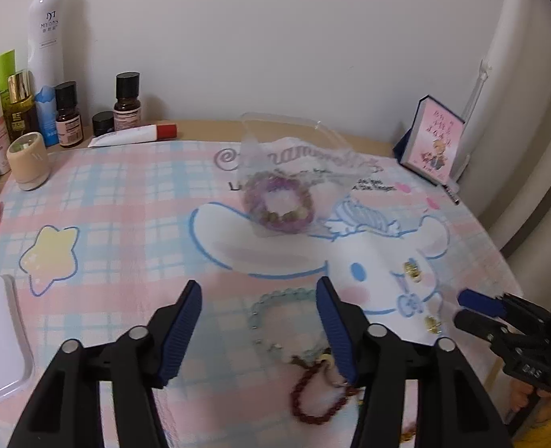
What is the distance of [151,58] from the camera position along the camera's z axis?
0.814 ft

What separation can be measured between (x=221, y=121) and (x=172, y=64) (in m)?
0.119

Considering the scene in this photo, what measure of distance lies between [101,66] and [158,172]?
20.2 centimetres

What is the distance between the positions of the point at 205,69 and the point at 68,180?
24.0 centimetres

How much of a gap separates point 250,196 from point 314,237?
0.230 feet

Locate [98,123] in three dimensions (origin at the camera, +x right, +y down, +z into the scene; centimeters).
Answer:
(-22.3, -13.0, 23.5)

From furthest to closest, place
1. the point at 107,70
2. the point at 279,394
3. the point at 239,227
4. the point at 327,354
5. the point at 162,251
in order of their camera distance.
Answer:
the point at 107,70, the point at 239,227, the point at 162,251, the point at 327,354, the point at 279,394

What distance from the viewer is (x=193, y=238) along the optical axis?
0.185 m

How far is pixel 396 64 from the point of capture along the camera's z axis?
0.387 m

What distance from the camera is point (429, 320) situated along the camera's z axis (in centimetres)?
19.2

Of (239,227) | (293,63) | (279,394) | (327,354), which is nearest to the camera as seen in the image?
(279,394)

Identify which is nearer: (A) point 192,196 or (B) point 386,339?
(B) point 386,339

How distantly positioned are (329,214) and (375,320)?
107mm

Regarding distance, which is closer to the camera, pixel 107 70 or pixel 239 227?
pixel 239 227

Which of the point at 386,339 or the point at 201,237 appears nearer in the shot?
the point at 386,339

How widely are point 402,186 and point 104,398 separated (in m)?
0.445

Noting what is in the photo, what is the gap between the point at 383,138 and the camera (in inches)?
20.83

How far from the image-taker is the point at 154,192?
20.5cm

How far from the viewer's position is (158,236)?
0.175 m

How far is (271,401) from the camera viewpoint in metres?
0.119

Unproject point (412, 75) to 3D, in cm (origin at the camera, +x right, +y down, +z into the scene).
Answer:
(31.5, -33.2, 41.7)

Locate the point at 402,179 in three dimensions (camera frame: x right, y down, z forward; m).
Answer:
(0.222, -0.077, 0.381)

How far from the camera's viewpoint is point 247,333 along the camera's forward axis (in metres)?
0.147
